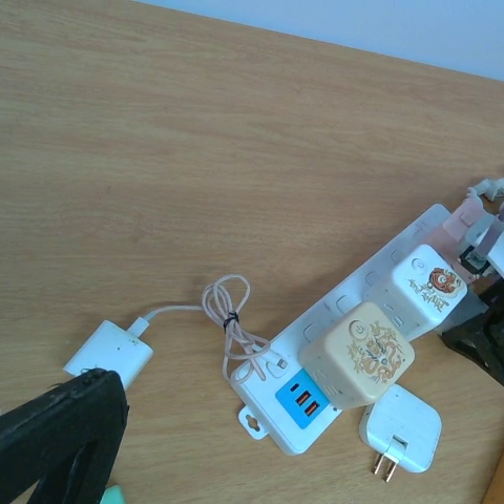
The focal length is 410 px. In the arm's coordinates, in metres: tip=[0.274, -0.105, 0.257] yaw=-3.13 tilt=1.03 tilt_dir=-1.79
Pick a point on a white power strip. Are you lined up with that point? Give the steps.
White power strip: pixel (264, 417)
Going straight down, the gripper lands at: (193, 458)
Gap right in the picture ≈ 0.044 m
Gap up in the picture ≈ 0.027 m
Picture right, in the arm's axes = (cos(yaw), sin(yaw)) = (cos(-3.13), sin(-3.13)) = (-1.000, -0.012)
Picture up, in the arm's axes = (-sin(yaw), cos(yaw)) = (0.012, -1.000)
Move = gap right × picture right + gap up × picture up = 0.044 × (-1.000, -0.012) + 0.027 × (0.012, -1.000) = (-0.044, -0.028) m
Goal = tip + move = (0.274, -0.105) + (-0.044, -0.028) = (0.230, -0.133) m
Length of the move = √((-0.044)² + (-0.028)²) = 0.052 m
Lined up (within 0.02 m)? 0.052 ≥ 0.02, so no
